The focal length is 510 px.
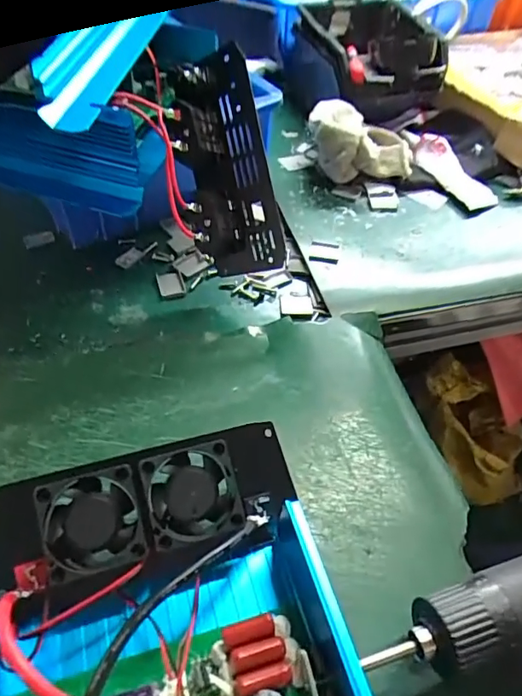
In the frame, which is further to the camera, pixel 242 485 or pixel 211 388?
pixel 211 388

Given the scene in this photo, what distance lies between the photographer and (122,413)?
11.87 inches

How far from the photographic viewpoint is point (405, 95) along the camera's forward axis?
1.563 feet

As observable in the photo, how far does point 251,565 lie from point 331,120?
0.340 metres

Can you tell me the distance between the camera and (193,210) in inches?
12.40

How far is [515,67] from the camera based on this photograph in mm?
568

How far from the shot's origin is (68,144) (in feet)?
0.950

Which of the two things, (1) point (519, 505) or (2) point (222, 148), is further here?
(1) point (519, 505)

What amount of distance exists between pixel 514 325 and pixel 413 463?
19.4 cm

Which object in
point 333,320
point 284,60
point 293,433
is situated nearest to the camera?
point 293,433

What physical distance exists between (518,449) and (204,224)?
86.9cm

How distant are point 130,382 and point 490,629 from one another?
8.77 inches

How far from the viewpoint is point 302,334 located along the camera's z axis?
0.346 m

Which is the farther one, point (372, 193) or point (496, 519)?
point (496, 519)

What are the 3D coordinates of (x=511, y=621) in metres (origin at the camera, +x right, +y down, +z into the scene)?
(0.099, 0.108, 0.202)

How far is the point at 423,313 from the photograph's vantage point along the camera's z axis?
372 millimetres

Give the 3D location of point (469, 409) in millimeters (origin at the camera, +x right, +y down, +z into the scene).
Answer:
(417, 124, 1025)

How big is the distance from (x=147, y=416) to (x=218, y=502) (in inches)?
3.57

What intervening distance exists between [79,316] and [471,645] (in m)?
0.285

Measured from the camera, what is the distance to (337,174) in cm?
44.7

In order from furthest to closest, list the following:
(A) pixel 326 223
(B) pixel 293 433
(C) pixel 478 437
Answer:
(C) pixel 478 437, (A) pixel 326 223, (B) pixel 293 433

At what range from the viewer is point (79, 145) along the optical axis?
0.288 meters

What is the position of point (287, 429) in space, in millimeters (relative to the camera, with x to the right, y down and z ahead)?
(16, 48, 303)
